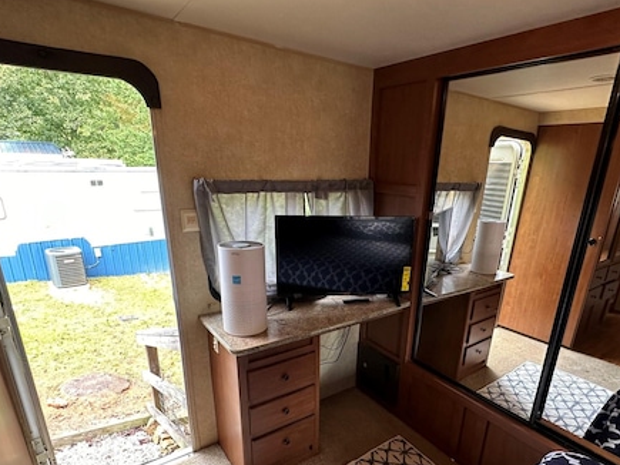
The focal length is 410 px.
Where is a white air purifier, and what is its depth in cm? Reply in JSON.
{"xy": [243, 287], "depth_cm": 198.7}
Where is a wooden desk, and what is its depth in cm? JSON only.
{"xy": [277, 381], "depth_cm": 217.0}
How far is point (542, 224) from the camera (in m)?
2.307
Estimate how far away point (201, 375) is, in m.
2.370
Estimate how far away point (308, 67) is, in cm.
229.7
